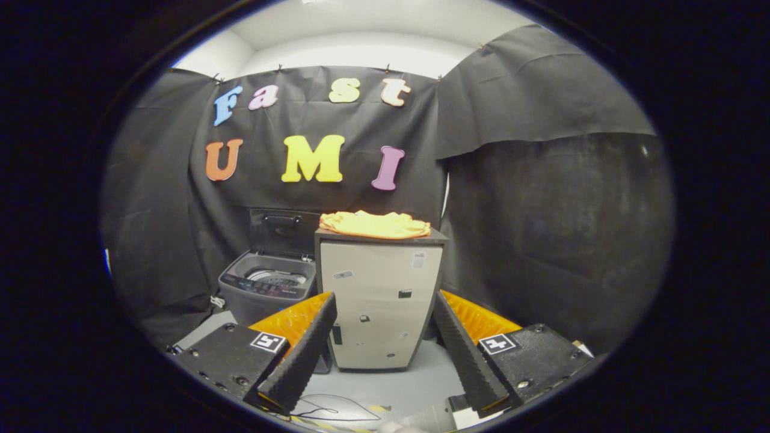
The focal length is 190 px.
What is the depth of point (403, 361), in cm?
71.0
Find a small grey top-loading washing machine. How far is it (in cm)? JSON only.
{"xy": [267, 287], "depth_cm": 55.0}
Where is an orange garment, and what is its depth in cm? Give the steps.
Position in the image: (374, 224)
Opposite edges: (319, 222), (430, 228)
Size in the image = sqrt((430 - 319)^2 + (228 - 222)^2) = 111 px
True size ≈ 34.0 cm
Depth = focal length * true size / size in the image = 190 * 34.0 / 111 = 58.2 cm
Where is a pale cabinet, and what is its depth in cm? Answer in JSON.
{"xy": [378, 300], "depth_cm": 57.5}
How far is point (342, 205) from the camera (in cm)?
110.7
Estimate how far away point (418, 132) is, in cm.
108.6
